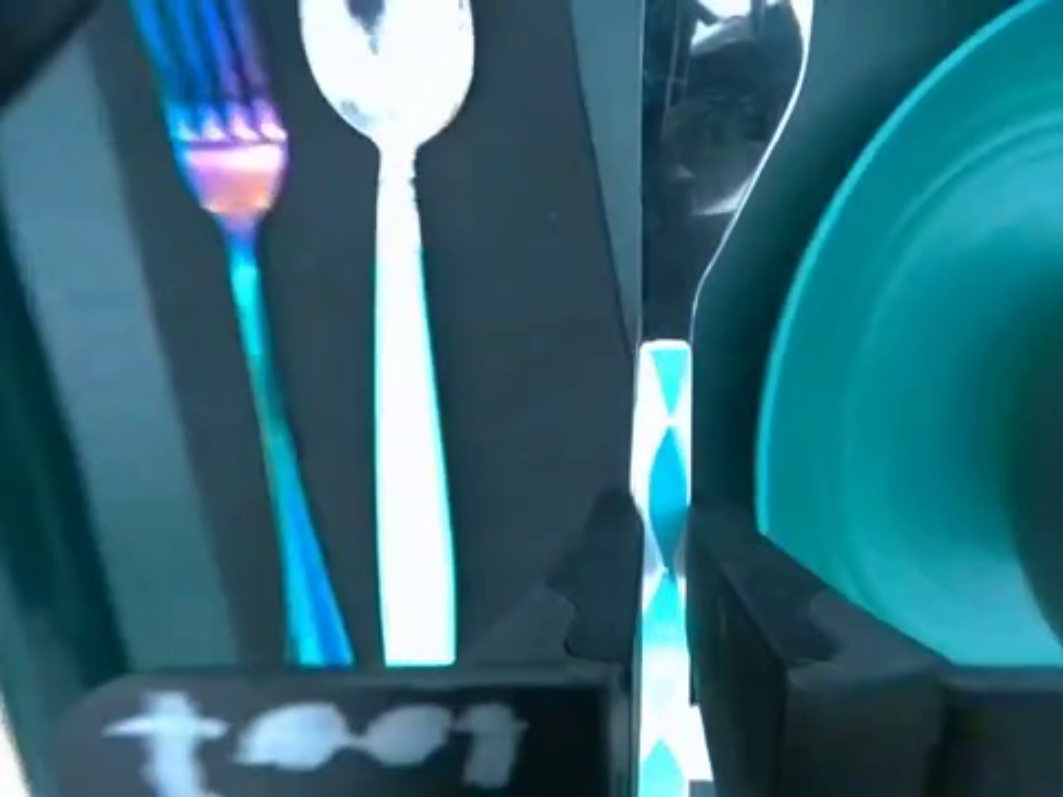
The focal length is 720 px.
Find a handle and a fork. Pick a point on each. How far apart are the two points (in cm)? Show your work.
Handle: pixel (413, 501), depth ≈ 20.1 cm
Fork: pixel (195, 32), depth ≈ 17.5 cm
Offset in the image plane ≈ 12.8 cm
Depth offset = 20.1 − 17.5 = 2.6 cm
Straight-line distance = √(offset in the image plane² + depth offset²) = √(12.8² + 2.6²) = 13.1 cm
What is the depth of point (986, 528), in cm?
22.9
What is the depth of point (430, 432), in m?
0.199
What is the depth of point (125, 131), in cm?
17.6
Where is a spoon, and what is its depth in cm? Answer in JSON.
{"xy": [388, 52], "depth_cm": 18.0}
